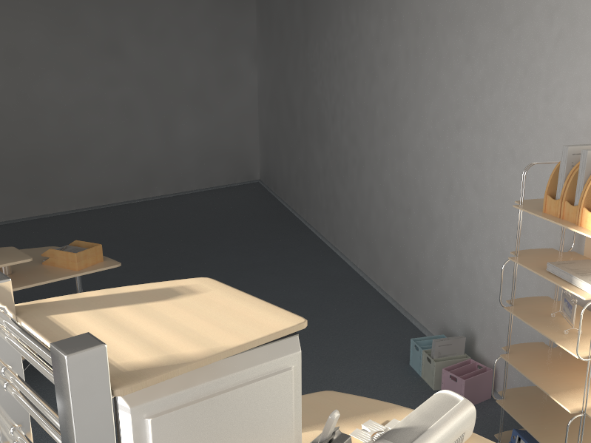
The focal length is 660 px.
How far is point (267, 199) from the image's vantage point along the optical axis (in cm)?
948

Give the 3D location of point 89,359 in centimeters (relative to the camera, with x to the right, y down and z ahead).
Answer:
(-35, 24, 112)

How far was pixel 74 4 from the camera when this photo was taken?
8.33m

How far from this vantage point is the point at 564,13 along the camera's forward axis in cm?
318

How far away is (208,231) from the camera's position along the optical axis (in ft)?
25.6

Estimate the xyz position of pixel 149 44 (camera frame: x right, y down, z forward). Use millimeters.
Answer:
(-1999, -2423, 9089)

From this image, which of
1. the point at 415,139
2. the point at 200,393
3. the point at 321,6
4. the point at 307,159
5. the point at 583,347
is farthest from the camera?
the point at 307,159

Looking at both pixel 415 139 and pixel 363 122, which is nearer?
pixel 415 139

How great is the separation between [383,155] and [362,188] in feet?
2.01

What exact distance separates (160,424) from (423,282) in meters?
3.64

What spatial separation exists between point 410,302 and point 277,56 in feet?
16.2

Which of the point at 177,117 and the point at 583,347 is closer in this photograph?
the point at 583,347

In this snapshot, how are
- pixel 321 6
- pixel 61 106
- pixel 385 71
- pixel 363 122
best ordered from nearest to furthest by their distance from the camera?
1. pixel 385 71
2. pixel 363 122
3. pixel 321 6
4. pixel 61 106

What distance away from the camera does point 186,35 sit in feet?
31.0

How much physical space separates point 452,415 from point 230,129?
8476mm

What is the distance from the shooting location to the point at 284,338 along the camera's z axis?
1764 millimetres

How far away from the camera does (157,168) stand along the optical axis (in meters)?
9.52

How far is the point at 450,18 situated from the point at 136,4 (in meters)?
5.78

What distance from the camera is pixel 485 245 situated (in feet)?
13.2

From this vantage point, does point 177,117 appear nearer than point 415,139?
No

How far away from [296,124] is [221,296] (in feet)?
22.4

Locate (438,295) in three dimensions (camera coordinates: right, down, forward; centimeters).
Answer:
(103, 53, 470)

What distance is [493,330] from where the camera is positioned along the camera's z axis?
399cm
